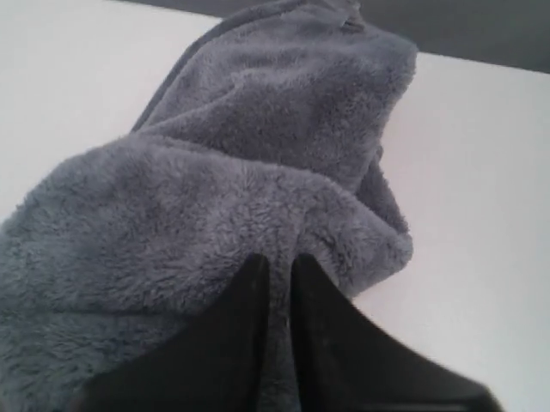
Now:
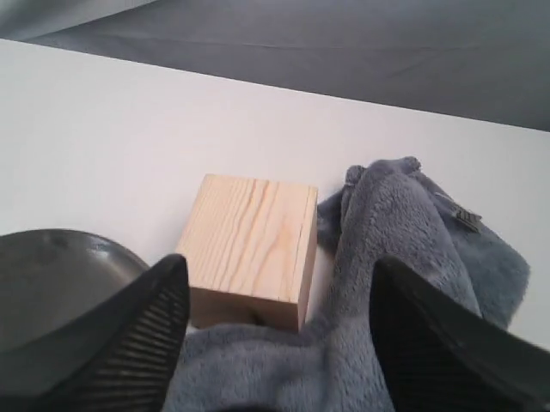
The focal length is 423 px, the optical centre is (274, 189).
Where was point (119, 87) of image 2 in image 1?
out of view
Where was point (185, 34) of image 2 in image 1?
out of view
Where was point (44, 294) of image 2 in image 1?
out of view
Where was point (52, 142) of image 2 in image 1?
out of view
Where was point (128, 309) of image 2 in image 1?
on the gripper
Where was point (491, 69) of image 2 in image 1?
out of view
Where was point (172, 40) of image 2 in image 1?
out of view
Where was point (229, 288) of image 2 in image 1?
out of view
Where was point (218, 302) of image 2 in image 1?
out of view
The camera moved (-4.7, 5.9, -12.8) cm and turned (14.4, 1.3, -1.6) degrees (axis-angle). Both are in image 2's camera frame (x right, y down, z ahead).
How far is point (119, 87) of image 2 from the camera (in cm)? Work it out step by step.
In image 1: out of view, so can't triangulate
Depth ≈ 46.9 cm
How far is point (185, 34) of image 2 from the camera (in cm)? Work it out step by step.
In image 1: out of view, so can't triangulate
Depth ≈ 81.6 cm
